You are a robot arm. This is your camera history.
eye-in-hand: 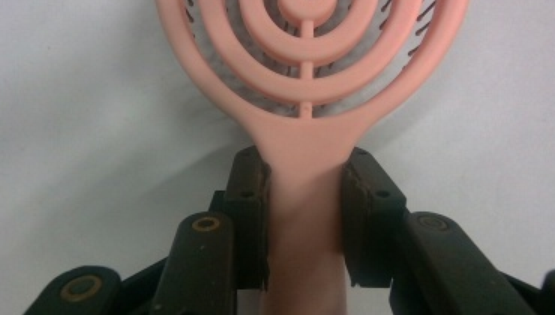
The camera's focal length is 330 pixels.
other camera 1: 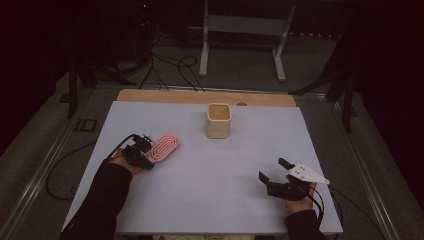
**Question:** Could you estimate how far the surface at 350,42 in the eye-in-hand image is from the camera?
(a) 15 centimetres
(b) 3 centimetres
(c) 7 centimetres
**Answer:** c

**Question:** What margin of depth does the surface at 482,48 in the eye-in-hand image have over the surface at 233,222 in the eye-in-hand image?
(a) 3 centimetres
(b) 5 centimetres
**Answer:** b

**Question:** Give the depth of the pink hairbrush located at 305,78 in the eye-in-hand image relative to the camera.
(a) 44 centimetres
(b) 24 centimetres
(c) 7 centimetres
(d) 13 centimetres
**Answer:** c

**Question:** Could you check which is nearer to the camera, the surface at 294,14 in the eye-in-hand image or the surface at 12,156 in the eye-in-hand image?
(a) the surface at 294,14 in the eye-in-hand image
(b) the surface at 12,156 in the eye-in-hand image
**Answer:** a

